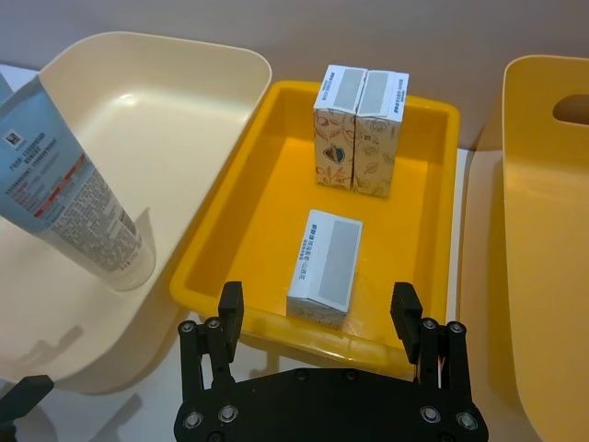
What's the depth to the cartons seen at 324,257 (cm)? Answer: 21.2cm.
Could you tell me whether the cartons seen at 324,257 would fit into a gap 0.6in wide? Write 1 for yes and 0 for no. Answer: 0
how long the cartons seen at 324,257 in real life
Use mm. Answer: 65mm.
